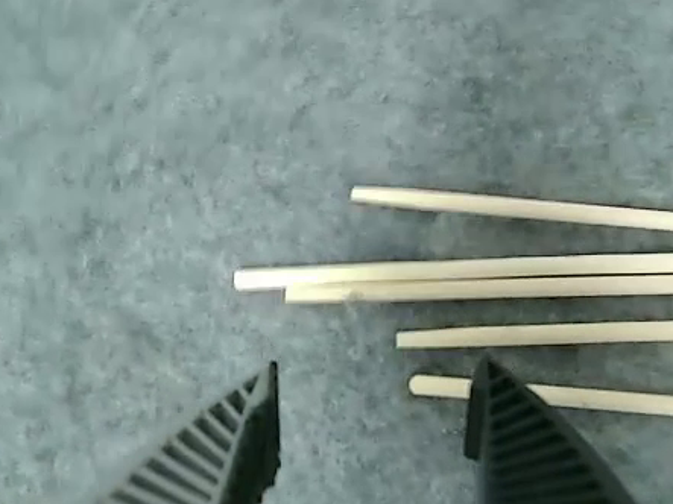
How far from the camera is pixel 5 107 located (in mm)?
217

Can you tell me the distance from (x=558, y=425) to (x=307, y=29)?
0.156 metres

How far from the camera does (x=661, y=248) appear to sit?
8.06 inches

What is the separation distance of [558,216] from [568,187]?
10 millimetres

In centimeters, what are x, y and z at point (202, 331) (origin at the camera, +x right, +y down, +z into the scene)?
(-4.0, 2.4, 20.3)

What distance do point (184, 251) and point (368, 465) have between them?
8.3 cm

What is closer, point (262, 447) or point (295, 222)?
point (262, 447)

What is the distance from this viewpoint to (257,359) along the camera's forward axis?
0.201 meters

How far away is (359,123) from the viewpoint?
213 millimetres

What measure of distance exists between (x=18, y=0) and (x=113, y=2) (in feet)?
0.101

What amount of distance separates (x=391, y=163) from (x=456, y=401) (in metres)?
0.074

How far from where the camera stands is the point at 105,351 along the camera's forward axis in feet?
0.662

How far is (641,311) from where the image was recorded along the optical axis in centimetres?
20.2

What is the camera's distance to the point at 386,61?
8.53 inches

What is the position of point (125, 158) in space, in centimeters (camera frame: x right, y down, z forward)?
(-6.5, -2.9, 21.3)

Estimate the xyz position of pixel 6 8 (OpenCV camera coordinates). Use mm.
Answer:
(-106, -79, 224)

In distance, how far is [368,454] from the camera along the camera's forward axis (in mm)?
196

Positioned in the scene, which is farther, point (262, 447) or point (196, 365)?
point (196, 365)

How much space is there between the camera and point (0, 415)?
0.199m

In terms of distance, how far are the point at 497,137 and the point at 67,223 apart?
134 mm

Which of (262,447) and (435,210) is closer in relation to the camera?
(262,447)
